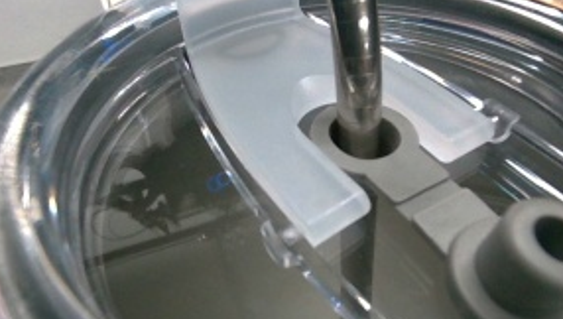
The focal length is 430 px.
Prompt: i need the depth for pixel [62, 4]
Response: 4.7 ft

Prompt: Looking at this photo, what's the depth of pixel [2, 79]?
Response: 5.0 ft

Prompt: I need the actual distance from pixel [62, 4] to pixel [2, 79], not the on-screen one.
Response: 1.2 ft

